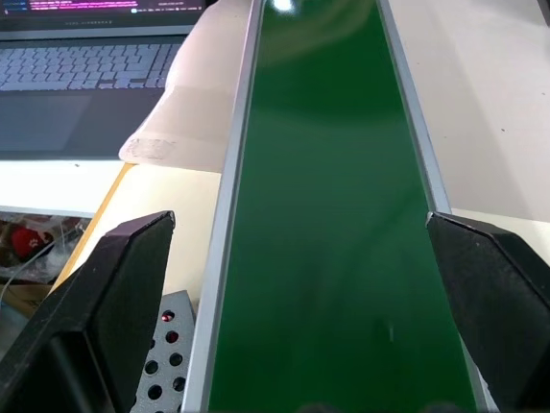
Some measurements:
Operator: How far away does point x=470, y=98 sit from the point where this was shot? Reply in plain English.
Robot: It's about 0.292 metres away.
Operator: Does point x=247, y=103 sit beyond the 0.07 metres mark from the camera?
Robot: yes
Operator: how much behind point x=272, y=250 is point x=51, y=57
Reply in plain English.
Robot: It's 0.308 metres deeper.
